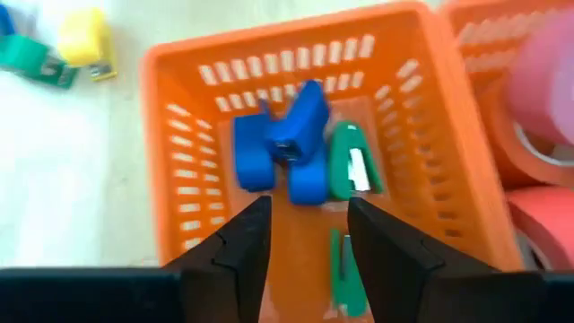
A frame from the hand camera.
Question: What's the overall length of the blue stapler @ 293,134? Measure in centimeters.
Answer: approximately 3.6 centimetres

